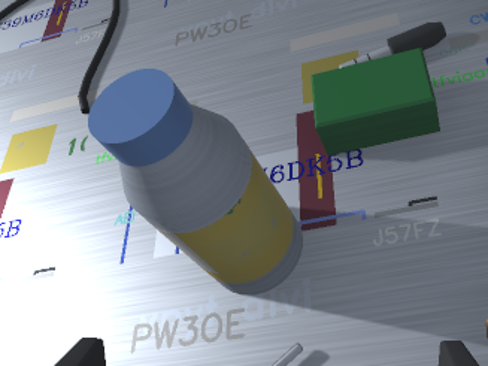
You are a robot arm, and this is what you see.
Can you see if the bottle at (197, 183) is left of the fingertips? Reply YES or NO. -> YES.
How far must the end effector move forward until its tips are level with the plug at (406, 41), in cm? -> Approximately 18.5 centimeters.
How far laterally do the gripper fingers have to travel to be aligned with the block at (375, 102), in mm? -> My estimate is 37 millimeters right.
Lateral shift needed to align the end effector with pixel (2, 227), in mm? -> Something like 173 millimeters left.
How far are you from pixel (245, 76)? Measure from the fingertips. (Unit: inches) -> Distance is 8.8 inches.
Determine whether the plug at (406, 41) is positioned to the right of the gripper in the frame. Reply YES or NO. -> YES.
